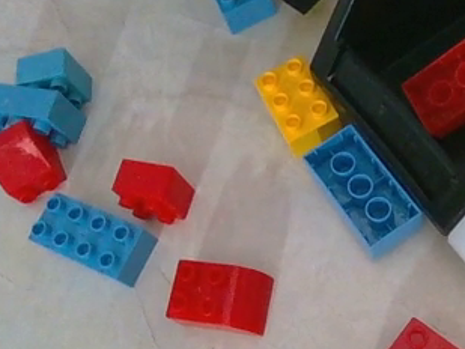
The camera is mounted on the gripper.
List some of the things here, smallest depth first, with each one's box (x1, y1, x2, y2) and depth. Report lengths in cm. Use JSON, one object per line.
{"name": "blue toy brick", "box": [304, 125, 423, 257], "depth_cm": 29.8}
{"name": "red toy brick", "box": [166, 260, 274, 335], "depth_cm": 29.9}
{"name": "red toy brick", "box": [113, 159, 194, 224], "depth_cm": 31.1}
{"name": "blue toy brick", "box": [29, 194, 158, 287], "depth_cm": 32.0}
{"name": "yellow toy brick", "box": [256, 57, 340, 156], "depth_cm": 32.4}
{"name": "blue toy brick", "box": [15, 48, 92, 108], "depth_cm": 34.9}

